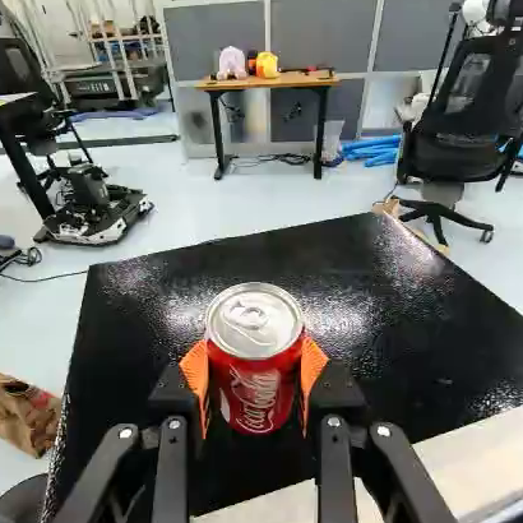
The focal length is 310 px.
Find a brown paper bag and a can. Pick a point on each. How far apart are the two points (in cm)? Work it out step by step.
Brown paper bag: at (19, 412), depth: about 89.4 cm
Can: at (255, 324), depth: about 16.2 cm
Offset in the image plane: about 76.0 cm
Depth offset = 89.4 - 16.2 = 73.2 cm
Distance = sqrt(offset in the image plane^2 + depth offset^2) = sqrt(76.0^2 + 73.2^2) = 105.5 cm
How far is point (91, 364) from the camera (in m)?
0.305
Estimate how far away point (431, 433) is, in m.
0.237
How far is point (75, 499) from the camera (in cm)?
9.7
